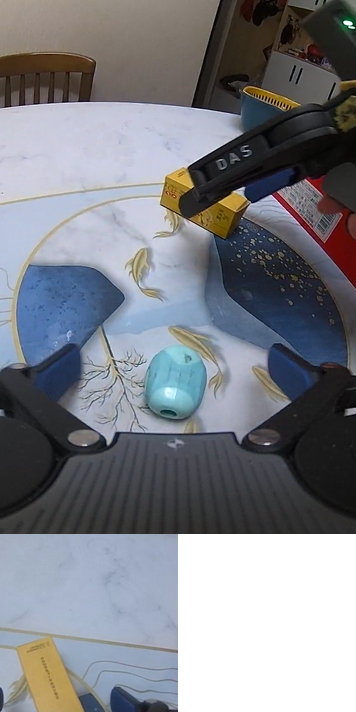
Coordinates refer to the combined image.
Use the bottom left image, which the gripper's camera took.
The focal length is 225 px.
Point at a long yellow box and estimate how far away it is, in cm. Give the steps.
Position in the image: (50, 685)
Opposite edges: (30, 693), (69, 677)
Apparent size = √((69 - 30)² + (693 - 677)²) = 42 px
True size ≈ 3.1 cm
Distance from the camera = focal length · true size / apparent size = 225 · 3.1 / 42 = 16.6 cm
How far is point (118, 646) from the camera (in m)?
0.214
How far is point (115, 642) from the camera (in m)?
0.216
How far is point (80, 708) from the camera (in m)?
0.149
